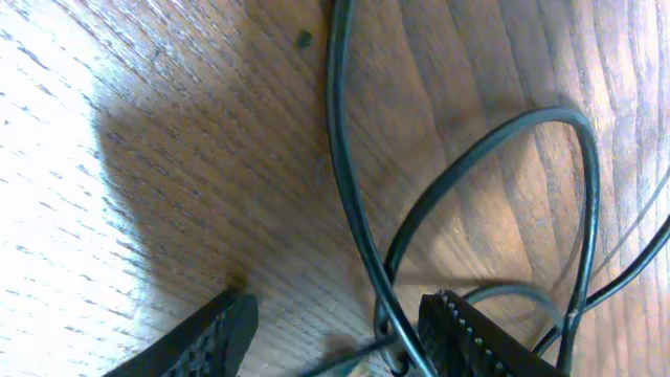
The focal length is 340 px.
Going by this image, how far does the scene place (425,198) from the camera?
10.5 cm

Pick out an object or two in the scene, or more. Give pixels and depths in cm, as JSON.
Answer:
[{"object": "bench", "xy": [127, 157], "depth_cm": 7.1}]

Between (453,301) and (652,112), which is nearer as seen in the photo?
(453,301)

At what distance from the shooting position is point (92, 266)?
0.077 m

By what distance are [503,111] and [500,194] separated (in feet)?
0.102

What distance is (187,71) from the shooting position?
0.223ft

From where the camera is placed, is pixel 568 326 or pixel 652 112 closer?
pixel 652 112

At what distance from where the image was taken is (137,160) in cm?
7.2

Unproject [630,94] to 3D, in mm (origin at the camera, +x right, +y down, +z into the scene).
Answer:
(107, -35, 123)

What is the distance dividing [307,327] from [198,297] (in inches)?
1.49

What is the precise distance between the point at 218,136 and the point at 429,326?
6.3cm

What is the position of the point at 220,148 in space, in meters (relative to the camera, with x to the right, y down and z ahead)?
(-0.027, -0.009, 0.077)

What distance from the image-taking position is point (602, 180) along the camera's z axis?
13.9 cm

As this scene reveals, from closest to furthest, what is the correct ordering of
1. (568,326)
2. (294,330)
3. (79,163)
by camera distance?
1. (79,163)
2. (294,330)
3. (568,326)

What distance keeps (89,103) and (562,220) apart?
0.537 feet

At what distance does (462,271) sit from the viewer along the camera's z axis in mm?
130

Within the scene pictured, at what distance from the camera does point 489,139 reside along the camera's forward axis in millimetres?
103

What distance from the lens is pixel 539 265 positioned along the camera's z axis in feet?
0.492
